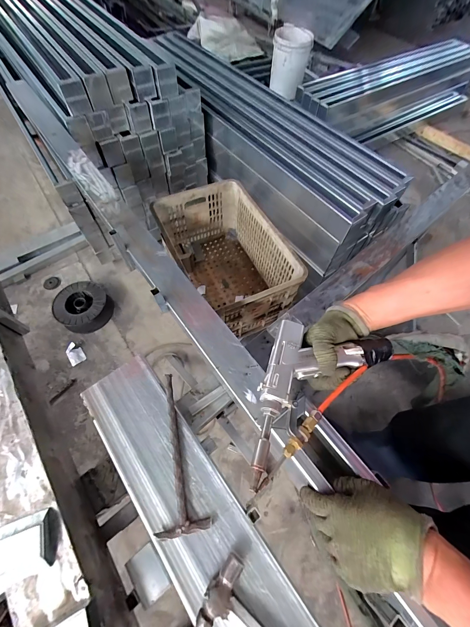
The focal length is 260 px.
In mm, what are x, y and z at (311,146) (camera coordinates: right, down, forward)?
(310, -676, 1052)

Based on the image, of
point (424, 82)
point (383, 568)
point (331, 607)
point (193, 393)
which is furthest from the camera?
point (424, 82)

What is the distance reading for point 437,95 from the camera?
1.957 meters

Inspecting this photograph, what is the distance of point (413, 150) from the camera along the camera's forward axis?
2.068m

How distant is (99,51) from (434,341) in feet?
4.581

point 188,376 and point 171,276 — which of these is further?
point 188,376

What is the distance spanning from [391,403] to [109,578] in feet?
4.220

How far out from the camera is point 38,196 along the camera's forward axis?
1.785 metres

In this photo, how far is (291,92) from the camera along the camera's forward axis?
2.219 m

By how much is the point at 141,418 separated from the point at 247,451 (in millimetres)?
580

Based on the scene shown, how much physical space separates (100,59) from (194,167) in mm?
509

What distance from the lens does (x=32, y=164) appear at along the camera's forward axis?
1882mm

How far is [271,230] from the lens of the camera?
885 mm

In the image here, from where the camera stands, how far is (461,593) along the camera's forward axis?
0.807ft

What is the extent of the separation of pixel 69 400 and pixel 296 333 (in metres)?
1.209

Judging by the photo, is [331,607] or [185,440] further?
[331,607]

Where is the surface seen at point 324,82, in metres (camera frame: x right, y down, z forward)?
(0.564, -1.454, 1.631)

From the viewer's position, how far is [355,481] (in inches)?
13.93

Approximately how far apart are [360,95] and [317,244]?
4.168 ft

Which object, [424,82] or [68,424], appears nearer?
[68,424]

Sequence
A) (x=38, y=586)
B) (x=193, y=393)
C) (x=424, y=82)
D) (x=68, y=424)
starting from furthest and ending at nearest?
(x=424, y=82)
(x=68, y=424)
(x=193, y=393)
(x=38, y=586)

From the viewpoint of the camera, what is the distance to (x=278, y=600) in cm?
40.9

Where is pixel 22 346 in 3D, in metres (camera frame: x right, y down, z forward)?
(-0.516, 0.080, 0.631)
